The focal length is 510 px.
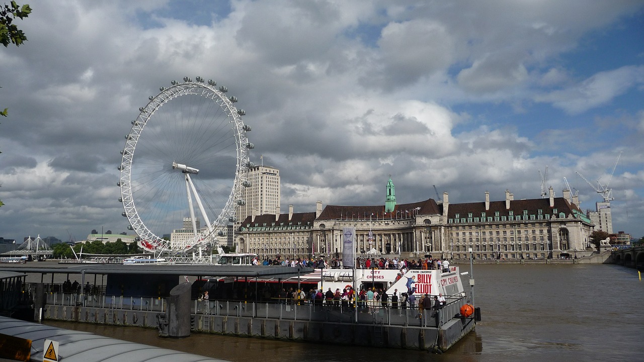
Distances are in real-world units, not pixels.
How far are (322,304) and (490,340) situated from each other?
9774 mm

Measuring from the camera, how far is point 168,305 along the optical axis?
29375 mm

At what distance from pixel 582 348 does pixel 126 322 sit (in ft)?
87.2

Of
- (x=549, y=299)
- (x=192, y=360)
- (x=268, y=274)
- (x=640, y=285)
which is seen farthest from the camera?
(x=640, y=285)

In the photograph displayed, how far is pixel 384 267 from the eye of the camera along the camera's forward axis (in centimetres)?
3475

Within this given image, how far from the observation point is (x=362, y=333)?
26.1 metres

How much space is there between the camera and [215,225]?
242 ft

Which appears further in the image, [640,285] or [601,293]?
[640,285]

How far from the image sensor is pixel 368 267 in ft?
112

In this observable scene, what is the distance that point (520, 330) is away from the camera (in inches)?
1246

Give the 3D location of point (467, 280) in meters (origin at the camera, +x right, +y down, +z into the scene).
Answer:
(19.81, 13.63, 69.88)

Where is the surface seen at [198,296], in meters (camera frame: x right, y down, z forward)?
(-7.85, 7.37, 32.56)

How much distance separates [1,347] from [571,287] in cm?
6116

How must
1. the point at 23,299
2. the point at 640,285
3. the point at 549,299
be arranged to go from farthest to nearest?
the point at 640,285 → the point at 549,299 → the point at 23,299

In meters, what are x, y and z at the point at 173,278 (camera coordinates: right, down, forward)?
(-10.29, 6.76, 35.56)

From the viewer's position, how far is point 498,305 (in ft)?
143

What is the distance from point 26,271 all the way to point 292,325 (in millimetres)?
21989

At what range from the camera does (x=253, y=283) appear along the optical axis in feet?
111

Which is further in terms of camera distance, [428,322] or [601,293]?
[601,293]

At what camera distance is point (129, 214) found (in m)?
74.5

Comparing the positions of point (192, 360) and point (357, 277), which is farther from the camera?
point (357, 277)

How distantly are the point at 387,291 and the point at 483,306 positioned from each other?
15.7 m

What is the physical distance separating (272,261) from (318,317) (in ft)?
67.6
